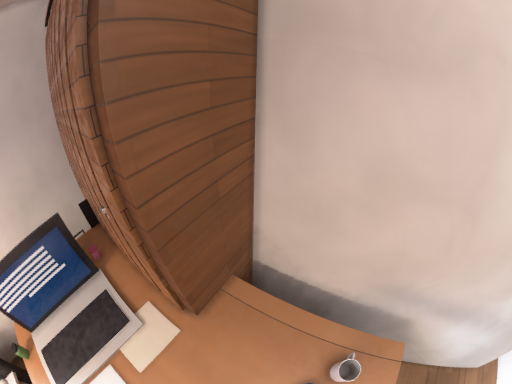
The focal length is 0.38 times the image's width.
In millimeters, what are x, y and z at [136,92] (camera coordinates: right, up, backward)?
(-203, 169, -260)

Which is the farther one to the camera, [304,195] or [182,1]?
[304,195]

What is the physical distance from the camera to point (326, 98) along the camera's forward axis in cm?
47.5

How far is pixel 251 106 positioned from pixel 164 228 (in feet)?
1.445

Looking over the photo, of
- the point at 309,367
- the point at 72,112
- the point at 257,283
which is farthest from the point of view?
the point at 257,283

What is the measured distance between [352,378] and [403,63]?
3.255 ft

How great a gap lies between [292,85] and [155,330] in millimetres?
1047

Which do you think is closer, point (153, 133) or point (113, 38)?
point (113, 38)

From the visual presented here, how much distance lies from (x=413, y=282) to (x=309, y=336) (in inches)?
19.66

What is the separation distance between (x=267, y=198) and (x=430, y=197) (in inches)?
23.58

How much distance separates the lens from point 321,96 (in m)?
0.480

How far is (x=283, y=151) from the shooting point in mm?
637

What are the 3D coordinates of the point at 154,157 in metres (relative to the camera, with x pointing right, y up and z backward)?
(-0.200, 0.068, -0.346)

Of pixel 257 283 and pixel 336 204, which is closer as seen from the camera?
pixel 336 204

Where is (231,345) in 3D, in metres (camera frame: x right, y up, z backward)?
(-0.097, -0.606, -0.603)

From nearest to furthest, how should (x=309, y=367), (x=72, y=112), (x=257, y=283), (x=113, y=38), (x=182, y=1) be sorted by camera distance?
(x=113, y=38), (x=182, y=1), (x=72, y=112), (x=309, y=367), (x=257, y=283)

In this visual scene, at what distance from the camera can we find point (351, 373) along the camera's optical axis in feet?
1.486

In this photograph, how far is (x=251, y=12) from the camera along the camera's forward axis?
0.395m

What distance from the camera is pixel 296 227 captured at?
0.779 meters

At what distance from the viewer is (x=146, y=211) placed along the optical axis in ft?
1.201

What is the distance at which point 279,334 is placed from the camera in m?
0.647

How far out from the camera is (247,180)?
0.722m

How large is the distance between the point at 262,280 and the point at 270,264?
0.226 m
